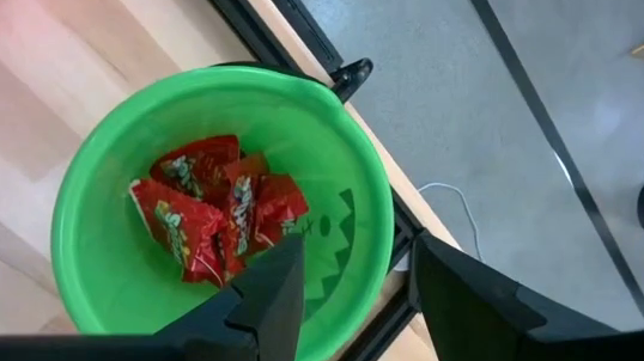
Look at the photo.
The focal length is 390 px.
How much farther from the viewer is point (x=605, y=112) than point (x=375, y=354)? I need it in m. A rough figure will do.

Along the optical axis, point (x=605, y=112) lies beyond point (x=375, y=354) by 1.4m.

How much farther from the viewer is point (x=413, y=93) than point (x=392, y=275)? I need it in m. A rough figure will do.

Along the optical axis, point (x=413, y=93) lies beyond point (x=392, y=275) by 1.0m.

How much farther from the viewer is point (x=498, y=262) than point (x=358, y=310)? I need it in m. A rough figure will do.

Along the optical axis, point (x=498, y=262) lies beyond point (x=358, y=310) by 1.3m.

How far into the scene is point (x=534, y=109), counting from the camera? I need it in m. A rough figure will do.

The scene depth at point (x=534, y=109) is 1.6m.

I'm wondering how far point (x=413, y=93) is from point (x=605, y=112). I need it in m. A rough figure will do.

As the crow flies, point (x=605, y=112) to point (x=413, y=93) is 1.0m.

